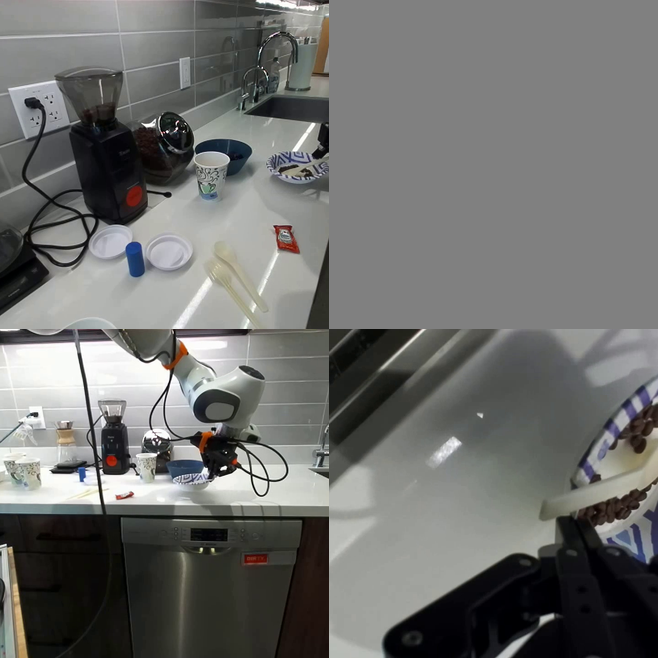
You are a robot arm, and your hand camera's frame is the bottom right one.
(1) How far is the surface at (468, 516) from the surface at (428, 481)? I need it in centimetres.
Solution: About 3.8 cm
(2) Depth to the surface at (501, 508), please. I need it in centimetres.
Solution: About 22.5 cm
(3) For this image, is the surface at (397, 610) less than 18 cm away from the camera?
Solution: No
